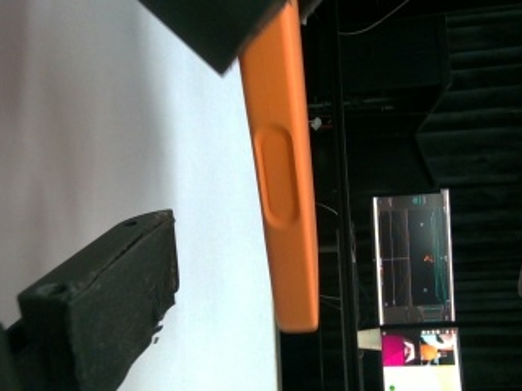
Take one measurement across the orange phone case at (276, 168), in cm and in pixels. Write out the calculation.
Real size ~ 1.3 cm
Edge pixels: (257, 171), (310, 165)
Size in the image = sqrt((310 - 257)**2 + (171 - 165)**2) = 53 px
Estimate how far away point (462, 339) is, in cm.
176.6
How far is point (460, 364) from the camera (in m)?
1.54
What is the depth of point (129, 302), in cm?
6.8
